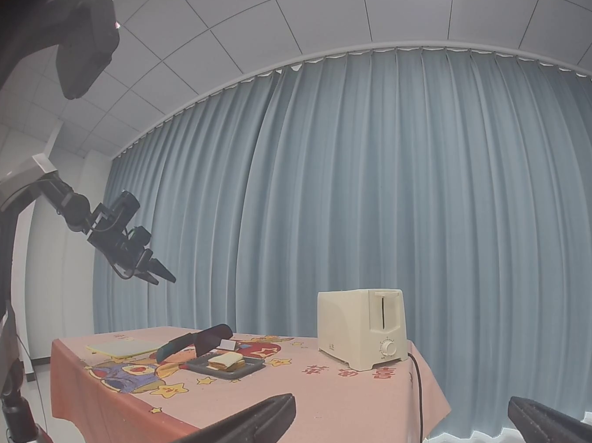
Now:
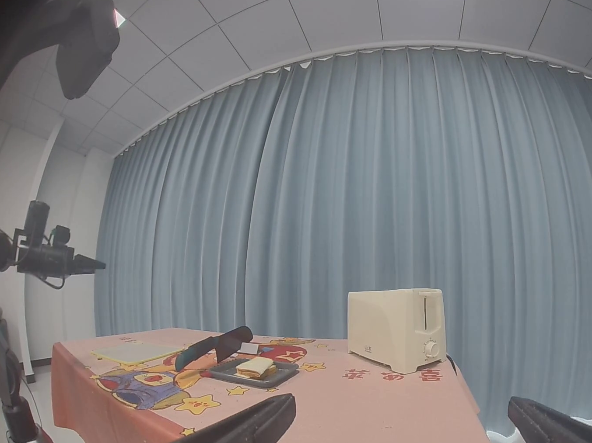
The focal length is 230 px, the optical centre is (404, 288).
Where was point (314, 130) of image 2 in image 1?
[303, 133]
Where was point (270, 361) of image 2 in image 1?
[240, 356]
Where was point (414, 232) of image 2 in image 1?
[398, 232]
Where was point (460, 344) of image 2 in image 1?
[445, 344]
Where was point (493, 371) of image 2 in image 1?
[478, 371]
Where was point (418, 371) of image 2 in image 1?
[374, 368]
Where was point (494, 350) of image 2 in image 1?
[479, 350]
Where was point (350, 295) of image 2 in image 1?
[319, 295]
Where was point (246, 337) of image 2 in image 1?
[226, 335]
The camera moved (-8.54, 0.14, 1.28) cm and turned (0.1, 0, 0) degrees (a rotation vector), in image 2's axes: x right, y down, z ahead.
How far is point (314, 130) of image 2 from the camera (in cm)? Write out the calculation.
Same point in image 1: (303, 133)
Lens distortion: too large to triangulate
Depth: about 129.6 cm
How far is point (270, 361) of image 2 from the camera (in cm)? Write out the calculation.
Same point in image 1: (240, 356)
Lens distortion: too large to triangulate
Depth: about 39.8 cm
